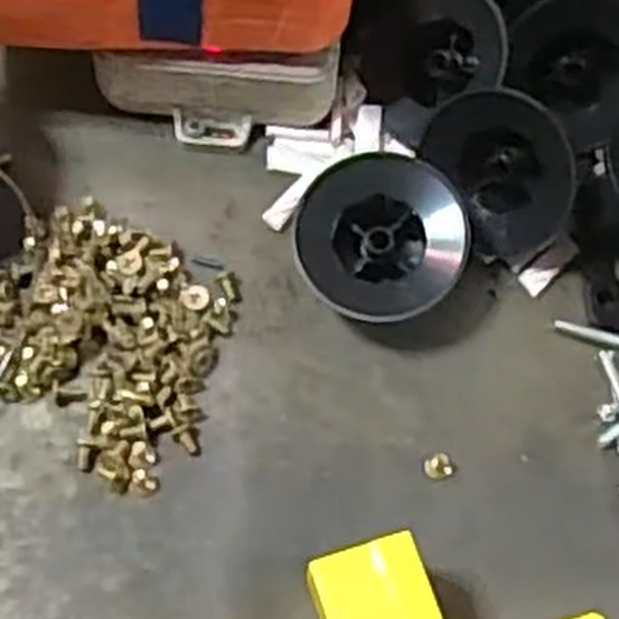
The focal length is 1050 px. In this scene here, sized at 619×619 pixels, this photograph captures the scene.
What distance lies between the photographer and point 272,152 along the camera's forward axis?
1.097ft

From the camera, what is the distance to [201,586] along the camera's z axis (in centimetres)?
27.9

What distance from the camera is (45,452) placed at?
292 mm

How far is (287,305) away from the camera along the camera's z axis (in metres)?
0.31

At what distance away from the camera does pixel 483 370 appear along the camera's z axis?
310 millimetres

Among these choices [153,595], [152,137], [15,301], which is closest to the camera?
[153,595]

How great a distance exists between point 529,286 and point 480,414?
0.04 meters

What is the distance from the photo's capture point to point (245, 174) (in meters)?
0.33

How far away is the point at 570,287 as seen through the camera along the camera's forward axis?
1.051ft

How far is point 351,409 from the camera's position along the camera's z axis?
302mm

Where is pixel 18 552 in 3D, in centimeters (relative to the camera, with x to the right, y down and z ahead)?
(-7.9, 6.6, 27.9)

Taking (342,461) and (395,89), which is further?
(395,89)

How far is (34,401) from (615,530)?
0.17 m

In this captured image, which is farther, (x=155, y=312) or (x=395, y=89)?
(x=395, y=89)

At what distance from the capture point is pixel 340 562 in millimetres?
246

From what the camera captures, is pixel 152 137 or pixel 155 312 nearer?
pixel 155 312

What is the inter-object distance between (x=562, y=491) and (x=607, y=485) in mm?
13

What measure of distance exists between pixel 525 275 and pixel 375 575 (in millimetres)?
117

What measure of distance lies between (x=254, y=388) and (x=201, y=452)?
0.02 m

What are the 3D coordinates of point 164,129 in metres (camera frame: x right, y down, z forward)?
(-0.047, -0.058, 0.338)

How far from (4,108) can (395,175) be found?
13.0 centimetres

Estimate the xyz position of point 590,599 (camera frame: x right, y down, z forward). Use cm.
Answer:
(7.6, 7.8, 28.2)

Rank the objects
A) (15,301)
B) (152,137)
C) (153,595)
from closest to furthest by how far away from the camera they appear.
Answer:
1. (153,595)
2. (15,301)
3. (152,137)
